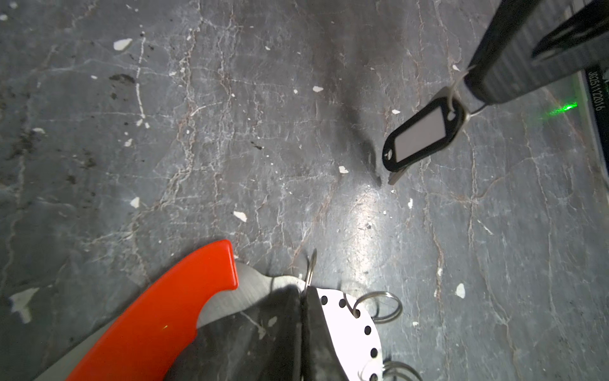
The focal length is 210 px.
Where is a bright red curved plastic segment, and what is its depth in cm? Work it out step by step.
Pixel: (136, 351)
Opposite edges: (136, 300), (188, 344)
Apparent size = √((188 − 136)² + (344 − 300)²) = 68 px
Real size ≈ 2.7 cm
Depth = focal length × real size / apparent size = 210 × 2.7 / 68 = 8.3 cm
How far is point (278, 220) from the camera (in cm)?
10.9
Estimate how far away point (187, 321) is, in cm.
8.8
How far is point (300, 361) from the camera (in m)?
0.066
